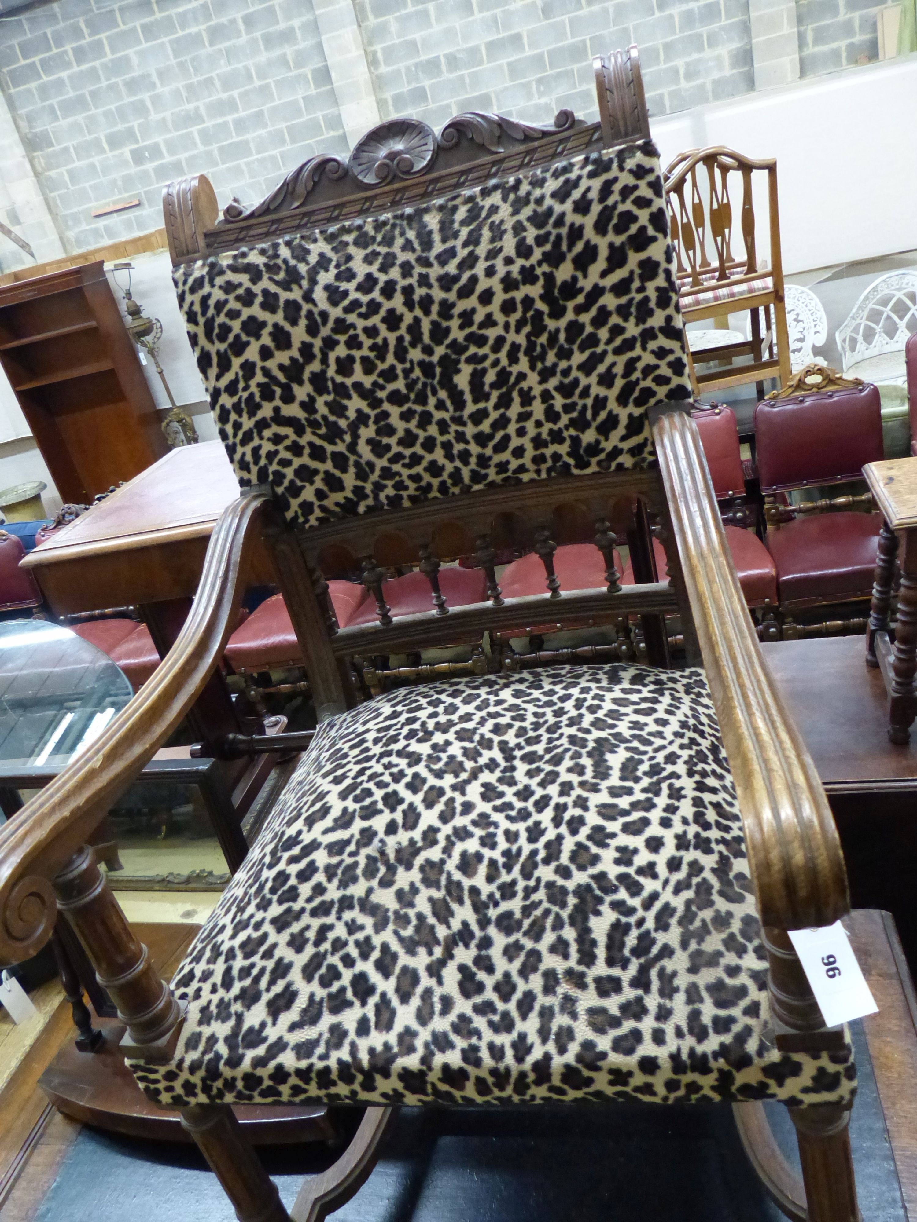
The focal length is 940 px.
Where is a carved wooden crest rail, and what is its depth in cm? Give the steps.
Pixel: (405, 168)
Opposite edges: (170, 234), (643, 102)
Apparent span = √((643 - 170)² + (234 - 102)²) = 491 px
Real span ≈ 56.8 cm
Distance = focal length × real span / apparent span = 940 × 56.8 / 491 = 108.7 cm
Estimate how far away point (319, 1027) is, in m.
0.849
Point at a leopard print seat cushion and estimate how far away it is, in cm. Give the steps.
Pixel: (494, 914)
Opposite edges: (181, 968), (744, 870)
Apparent span = √((744 - 181)² + (968 - 870)²) = 571 px
Real span ≈ 53.1 cm
Distance = focal length × real span / apparent span = 940 × 53.1 / 571 = 87.4 cm
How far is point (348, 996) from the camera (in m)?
0.860
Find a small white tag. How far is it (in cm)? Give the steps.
Pixel: (833, 973)
Opposite edges: (811, 929), (855, 1017)
Apparent span = √((855 - 811)² + (1017 - 929)²) = 98 px
Real span ≈ 7.2 cm
Distance = focal length × real span / apparent span = 940 × 7.2 / 98 = 69.1 cm
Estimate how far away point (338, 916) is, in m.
0.900
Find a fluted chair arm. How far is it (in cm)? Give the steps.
Pixel: (752, 709)
Opposite edges: (664, 416), (815, 925)
Apparent span = √((815 - 664)² + (925 - 416)²) = 531 px
Real span ≈ 39.4 cm
Distance = focal length × real span / apparent span = 940 × 39.4 / 531 = 69.7 cm
